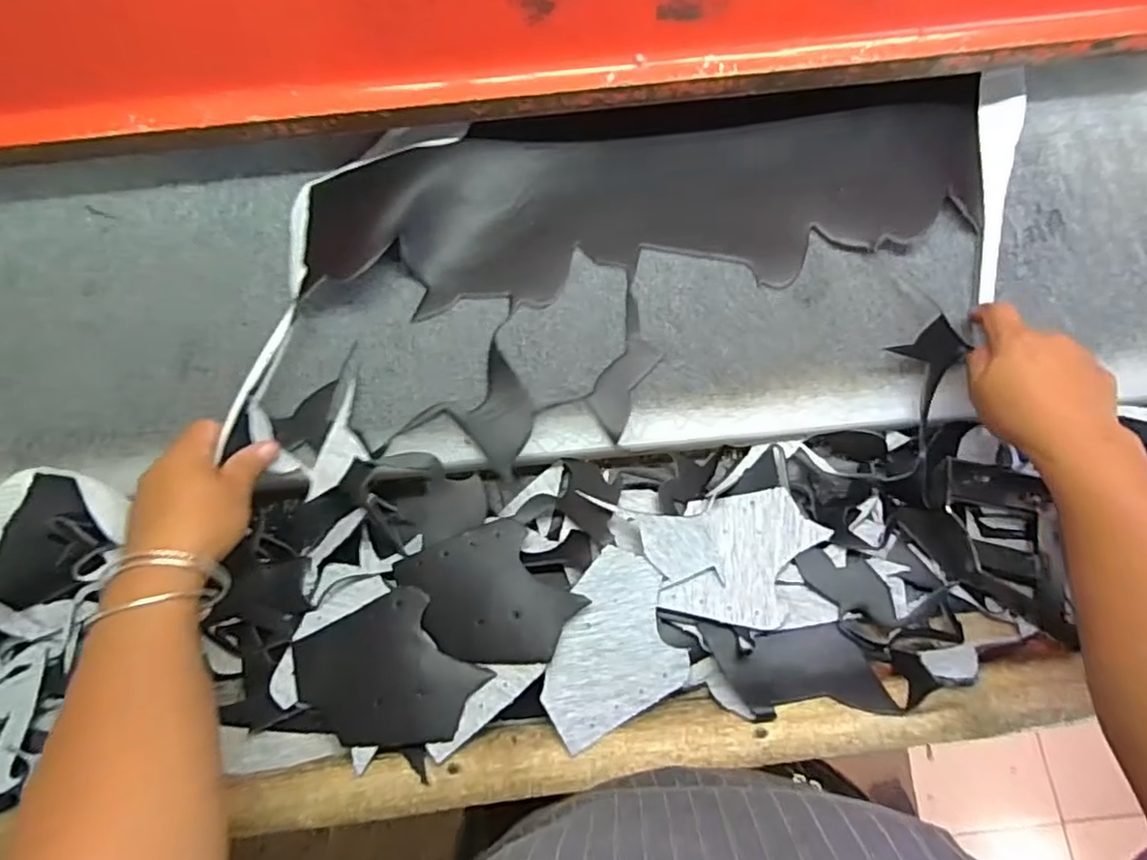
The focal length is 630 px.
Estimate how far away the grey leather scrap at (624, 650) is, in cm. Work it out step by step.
Endpoints: (558, 735), (687, 652)
Physical size ≈ 10.8 cm
Apparent size = √((687 - 558)² + (735 - 652)²) = 153 px
Depth = focal length · physical size / apparent size = 630 · 10.8 / 153 = 44.5 cm
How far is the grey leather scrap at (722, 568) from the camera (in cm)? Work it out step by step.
Endpoints: (639, 535), (830, 535)
Physical size ≈ 14.1 cm
Apparent size = 830 - 639 = 191 px
Depth = focal length · physical size / apparent size = 630 · 14.1 / 191 = 46.5 cm
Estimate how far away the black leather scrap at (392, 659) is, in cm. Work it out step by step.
Endpoints: (337, 620), (445, 741)
Physical size ≈ 11.3 cm
Apparent size = √((445 - 337)² + (741 - 620)²) = 162 px
Depth = focal length · physical size / apparent size = 630 · 11.3 / 162 = 43.9 cm
